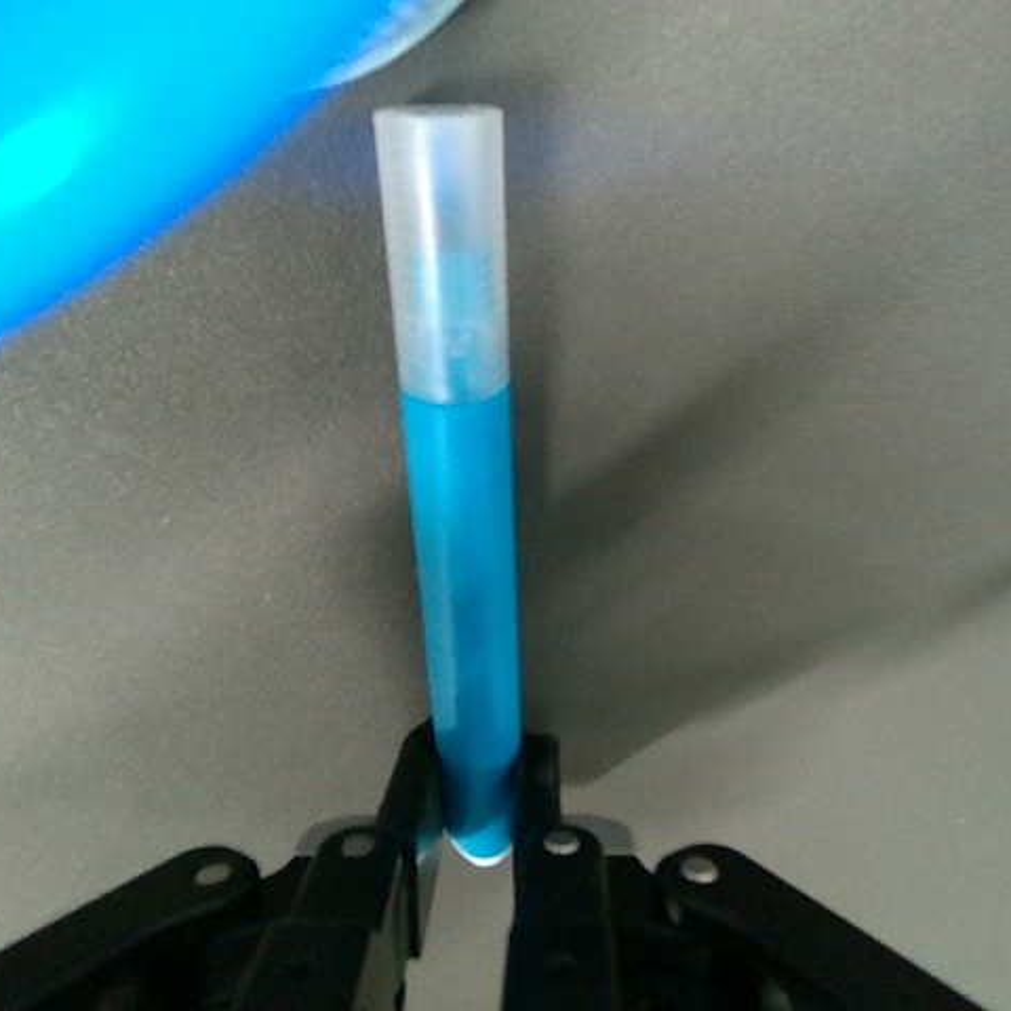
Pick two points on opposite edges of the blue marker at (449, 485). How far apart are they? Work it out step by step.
Real size ≈ 1.5 cm
Opposite edges: (409, 489), (511, 480)
Size in pixels = √((511 − 409)² + (489 − 480)²) = 102 px
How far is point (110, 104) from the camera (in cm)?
6.8
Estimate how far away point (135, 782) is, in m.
0.160
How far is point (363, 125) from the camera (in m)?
0.105
